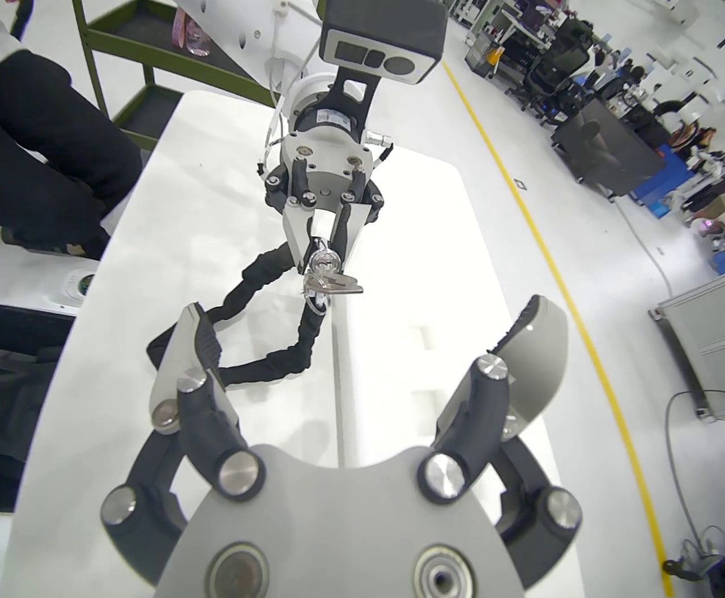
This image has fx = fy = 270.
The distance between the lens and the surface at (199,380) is 7.8 cm.
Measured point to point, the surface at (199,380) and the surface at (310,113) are 24.0 cm apart.
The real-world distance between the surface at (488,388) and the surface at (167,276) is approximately 35.5 cm.
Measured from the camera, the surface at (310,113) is 23.6 cm away.
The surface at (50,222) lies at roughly 46.3 cm from the camera.
